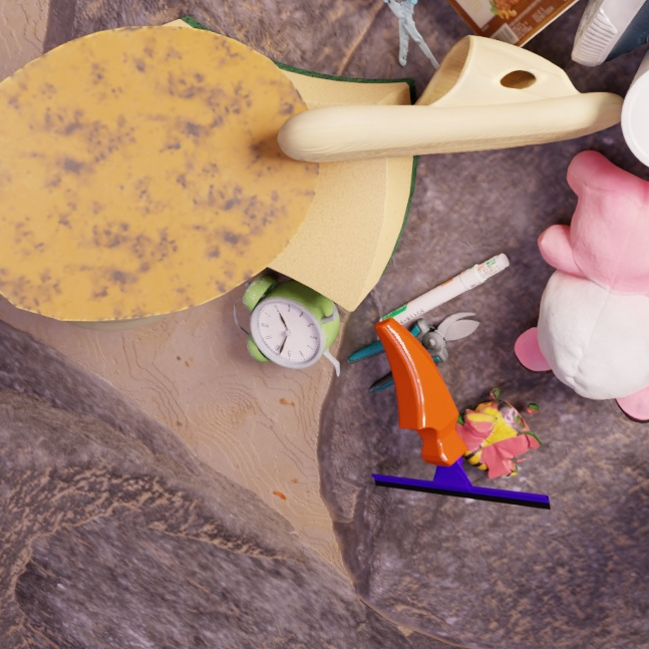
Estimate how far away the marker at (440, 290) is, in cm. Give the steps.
Opposite edges: (396, 320), (508, 257)
Physical size across the view: about 11.9 cm
Size in pixels = sqrt((508 - 396)^2 + (320 - 257)^2) = 129 px
Focal length: about 920 px
Distance from the camera = focal length * physical size / size in pixels = 920 * 11.9 / 129 = 84.9 cm
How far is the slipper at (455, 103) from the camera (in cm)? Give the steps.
Opposite edges: (280, 129), (623, 100)
Physical size across the view: about 25.4 cm
Size in pixels = sqrt((623 - 280)^2 + (129 - 100)^2) = 344 px
Distance from the camera = focal length * physical size / size in pixels = 920 * 25.4 / 344 = 67.9 cm
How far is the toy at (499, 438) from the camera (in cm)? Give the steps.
Opposite edges: (460, 416), (517, 473)
Physical size across the view: about 7.8 cm
Size in pixels = sqrt((517 - 460)^2 + (473 - 416)^2) = 81 px
Distance from the camera = focal length * physical size / size in pixels = 920 * 7.8 / 81 = 88.6 cm
